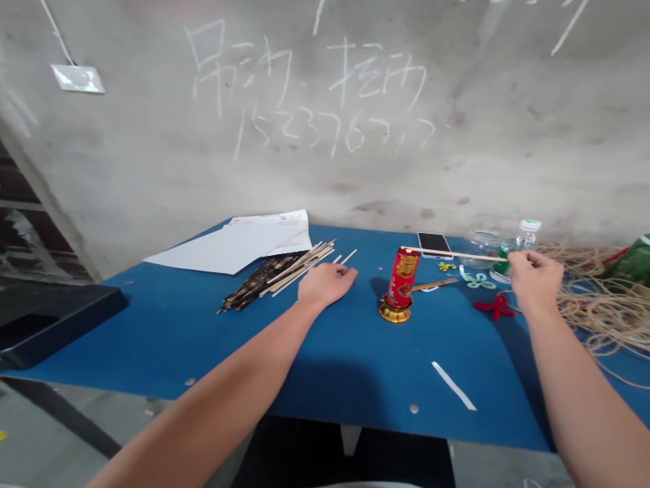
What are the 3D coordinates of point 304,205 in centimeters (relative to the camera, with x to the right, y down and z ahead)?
(-5.9, -16.6, 84.8)

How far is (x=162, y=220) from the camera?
1.07 meters

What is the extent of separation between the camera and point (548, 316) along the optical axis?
301 millimetres

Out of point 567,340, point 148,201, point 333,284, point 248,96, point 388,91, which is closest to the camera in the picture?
point 567,340

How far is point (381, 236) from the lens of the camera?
758mm

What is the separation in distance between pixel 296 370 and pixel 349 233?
51.7 centimetres

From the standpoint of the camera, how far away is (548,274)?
316 mm

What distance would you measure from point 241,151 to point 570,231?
105.2cm

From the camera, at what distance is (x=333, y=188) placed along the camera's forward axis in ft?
2.54

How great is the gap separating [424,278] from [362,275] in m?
0.14

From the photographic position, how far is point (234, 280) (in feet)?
1.74

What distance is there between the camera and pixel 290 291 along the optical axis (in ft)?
1.67

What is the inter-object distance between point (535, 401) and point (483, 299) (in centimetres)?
21.1

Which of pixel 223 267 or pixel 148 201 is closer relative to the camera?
pixel 223 267

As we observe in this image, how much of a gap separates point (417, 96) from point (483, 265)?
56.4cm

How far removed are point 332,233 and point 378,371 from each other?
516mm

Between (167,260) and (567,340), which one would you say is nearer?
(567,340)

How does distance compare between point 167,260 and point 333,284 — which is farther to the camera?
point 167,260

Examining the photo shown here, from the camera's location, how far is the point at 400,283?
38.2cm

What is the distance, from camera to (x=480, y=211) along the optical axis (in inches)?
27.31

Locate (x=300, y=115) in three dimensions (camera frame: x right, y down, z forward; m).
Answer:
(-0.062, -0.447, 0.654)

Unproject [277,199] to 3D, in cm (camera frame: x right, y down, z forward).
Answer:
(-14.7, -19.6, 86.3)

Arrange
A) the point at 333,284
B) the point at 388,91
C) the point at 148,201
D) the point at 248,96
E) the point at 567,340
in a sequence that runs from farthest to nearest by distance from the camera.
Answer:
the point at 148,201, the point at 248,96, the point at 388,91, the point at 333,284, the point at 567,340
